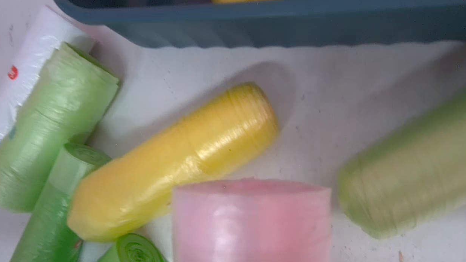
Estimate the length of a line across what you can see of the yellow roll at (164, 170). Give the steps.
True size ≈ 16.1 cm
Edges: (70, 228), (270, 106)
Apparent size = sqrt((270 - 70)^2 + (228 - 106)^2) = 234 px
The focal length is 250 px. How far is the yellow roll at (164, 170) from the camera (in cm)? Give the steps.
Depth = focal length * true size / apparent size = 250 * 16.1 / 234 = 17.2 cm
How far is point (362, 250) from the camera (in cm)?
17.6
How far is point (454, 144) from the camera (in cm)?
13.0
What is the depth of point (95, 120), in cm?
22.6
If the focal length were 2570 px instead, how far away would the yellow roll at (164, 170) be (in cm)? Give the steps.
Depth = focal length * true size / apparent size = 2570 * 16.1 / 234 = 176.8 cm
